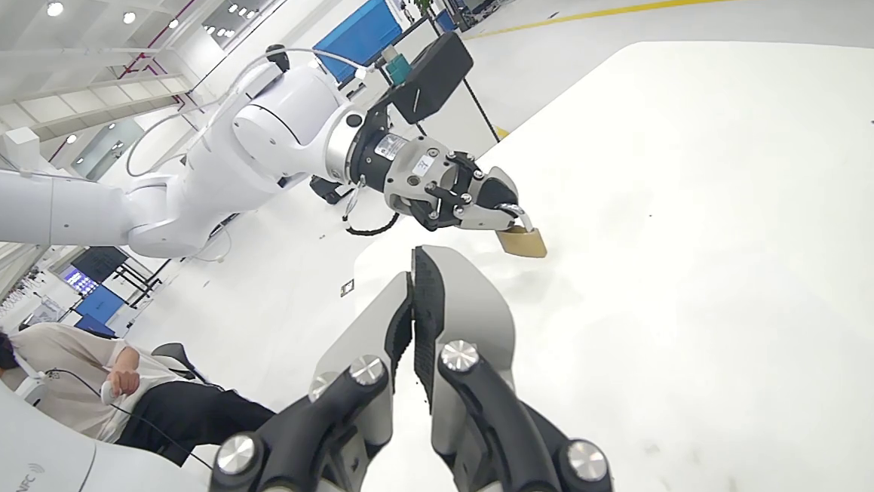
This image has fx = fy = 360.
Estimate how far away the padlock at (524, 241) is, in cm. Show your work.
Real span: about 4.4 cm
Edges: (497, 236), (545, 245)
Span in pixels = sqrt((545 - 497)^2 + (245 - 236)^2) = 49 px
Depth = focal length * real span / span in pixels = 360 * 4.4 / 49 = 32.3 cm
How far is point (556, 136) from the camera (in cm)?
50.1
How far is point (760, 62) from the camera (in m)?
0.337
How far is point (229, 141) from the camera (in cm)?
36.0
